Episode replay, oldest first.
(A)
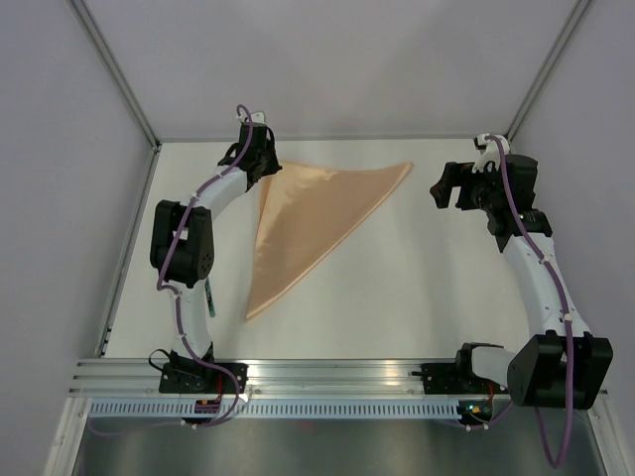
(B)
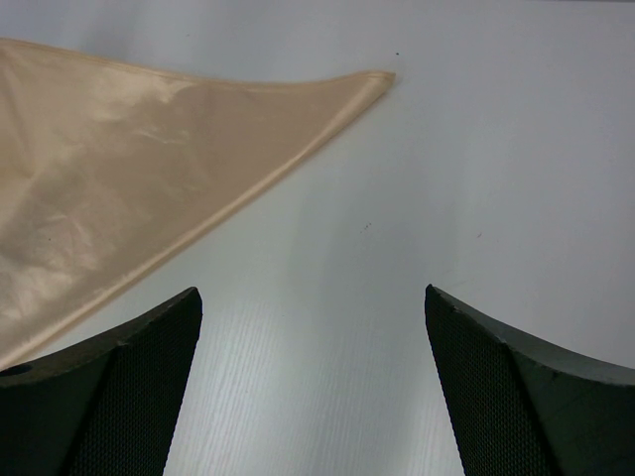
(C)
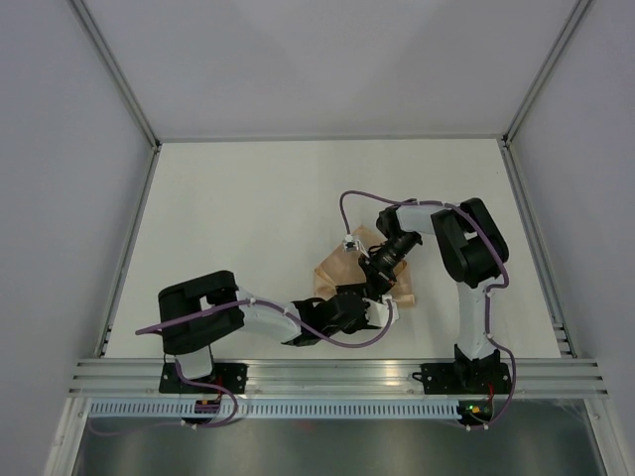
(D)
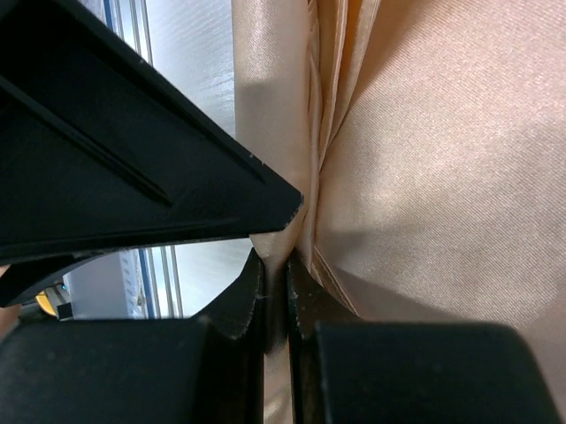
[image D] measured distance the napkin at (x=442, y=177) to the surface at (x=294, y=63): 61 millimeters.
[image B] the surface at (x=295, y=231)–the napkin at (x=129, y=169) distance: 220 millimeters.
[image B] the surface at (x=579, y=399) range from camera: 61 millimeters.
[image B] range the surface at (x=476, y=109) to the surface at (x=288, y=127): 195 millimeters.
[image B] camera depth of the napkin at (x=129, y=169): 454 millimeters.
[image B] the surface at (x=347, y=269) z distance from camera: 378 millimeters.
